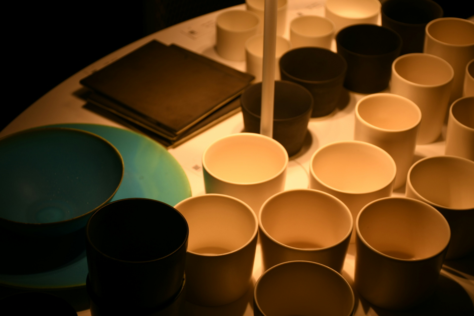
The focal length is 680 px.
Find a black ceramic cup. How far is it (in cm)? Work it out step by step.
Pixel: (136, 252)
Endpoints: (125, 308), (146, 198)
Size in pixels = √((146 - 125)² + (308 - 198)²) = 112 px
Real size ≈ 9.1 cm
Depth = focal length · real size / size in pixels = 680 · 9.1 / 112 = 55.2 cm
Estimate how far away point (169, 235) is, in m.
0.57
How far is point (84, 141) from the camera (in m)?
0.74
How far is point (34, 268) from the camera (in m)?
0.65
